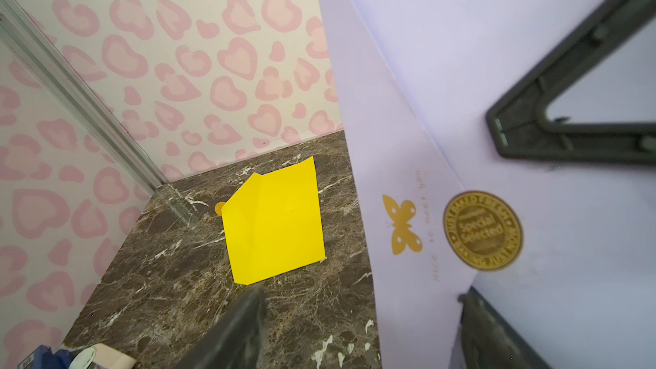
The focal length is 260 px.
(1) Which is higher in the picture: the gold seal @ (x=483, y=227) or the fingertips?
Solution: The gold seal @ (x=483, y=227).
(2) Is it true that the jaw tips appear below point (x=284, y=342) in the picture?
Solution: No.
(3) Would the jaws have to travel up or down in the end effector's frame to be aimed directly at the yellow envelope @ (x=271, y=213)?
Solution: Down.
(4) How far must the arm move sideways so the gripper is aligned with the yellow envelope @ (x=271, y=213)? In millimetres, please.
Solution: Left: 146 mm.
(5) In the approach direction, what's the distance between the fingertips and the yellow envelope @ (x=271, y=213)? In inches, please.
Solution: Approx. 11.1 in.
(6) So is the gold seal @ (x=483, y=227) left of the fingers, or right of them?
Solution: Right.
